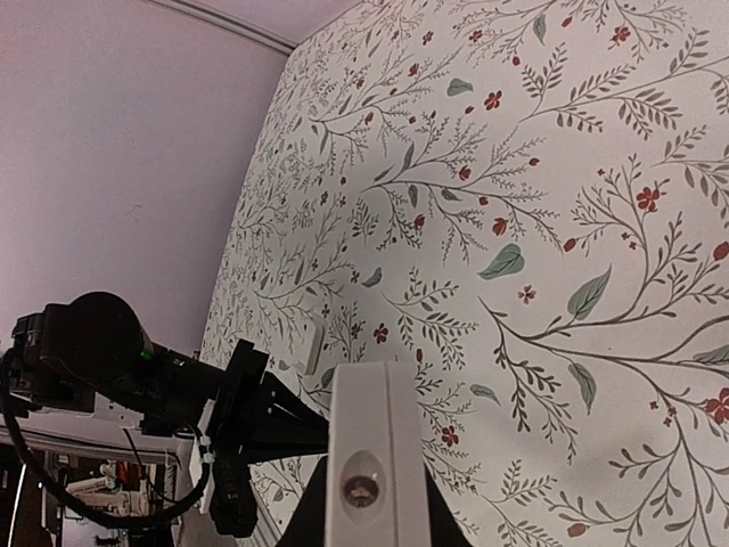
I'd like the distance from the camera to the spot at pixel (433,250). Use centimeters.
around 28.1 cm
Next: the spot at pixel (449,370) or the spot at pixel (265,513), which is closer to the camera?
the spot at pixel (449,370)
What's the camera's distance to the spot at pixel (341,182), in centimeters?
around 41.7 cm
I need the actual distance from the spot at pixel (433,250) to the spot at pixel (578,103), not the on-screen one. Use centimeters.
around 14.5 cm
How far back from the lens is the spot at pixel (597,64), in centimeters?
around 18.9 cm
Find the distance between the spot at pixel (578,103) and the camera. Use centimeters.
around 19.9 cm
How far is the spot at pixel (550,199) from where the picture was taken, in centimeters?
around 20.8 cm
